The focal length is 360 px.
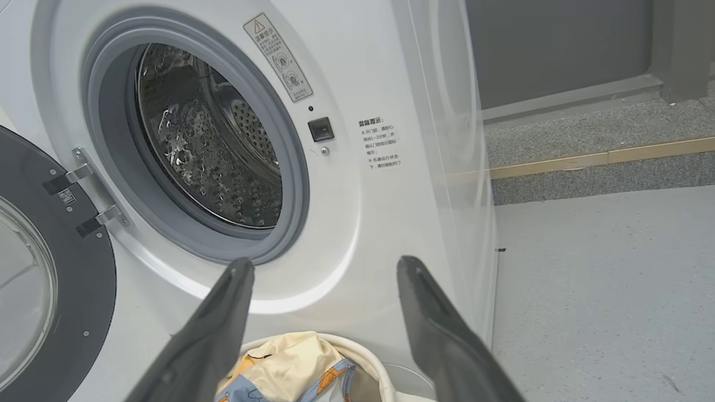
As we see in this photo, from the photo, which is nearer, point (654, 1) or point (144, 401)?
point (144, 401)

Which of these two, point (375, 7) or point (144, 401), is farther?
point (375, 7)

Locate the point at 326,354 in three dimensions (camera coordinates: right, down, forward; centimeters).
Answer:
(-4.0, 19.2, 44.0)

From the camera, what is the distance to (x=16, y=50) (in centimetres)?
40.8

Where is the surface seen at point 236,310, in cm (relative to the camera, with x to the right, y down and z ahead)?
(-2.9, 2.6, 8.4)

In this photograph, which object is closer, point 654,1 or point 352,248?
point 352,248

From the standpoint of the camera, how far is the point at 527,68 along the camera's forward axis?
3.678 feet

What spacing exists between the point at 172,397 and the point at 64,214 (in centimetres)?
56.4

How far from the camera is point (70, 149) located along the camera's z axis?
1.636ft

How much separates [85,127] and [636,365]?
2.899 feet

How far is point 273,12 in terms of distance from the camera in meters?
0.303

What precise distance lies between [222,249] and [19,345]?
0.950 feet

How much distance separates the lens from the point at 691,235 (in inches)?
29.68

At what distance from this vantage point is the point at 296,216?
42.7 centimetres

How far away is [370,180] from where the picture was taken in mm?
350

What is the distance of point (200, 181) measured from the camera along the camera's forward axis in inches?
23.02

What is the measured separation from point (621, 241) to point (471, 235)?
493 mm

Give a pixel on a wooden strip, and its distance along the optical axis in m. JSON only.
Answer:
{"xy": [628, 154], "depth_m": 0.883}

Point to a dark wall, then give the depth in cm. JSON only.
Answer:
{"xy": [555, 20], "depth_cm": 104.1}
